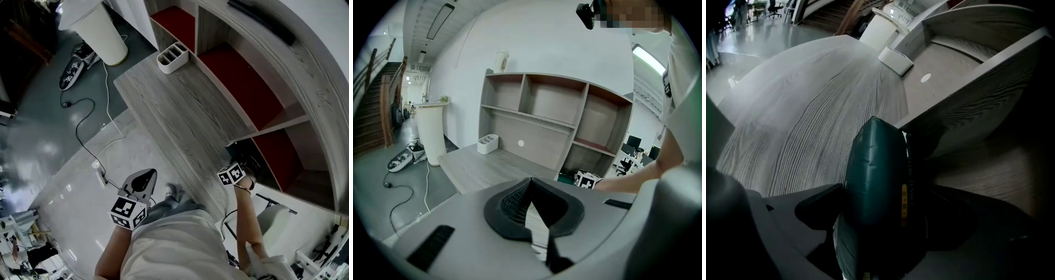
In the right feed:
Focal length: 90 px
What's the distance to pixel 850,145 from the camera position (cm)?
14.6 centimetres

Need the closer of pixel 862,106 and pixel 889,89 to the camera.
Pixel 862,106

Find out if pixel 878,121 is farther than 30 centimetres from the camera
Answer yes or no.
No

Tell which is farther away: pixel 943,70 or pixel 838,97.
Pixel 943,70

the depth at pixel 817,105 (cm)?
13.3 centimetres

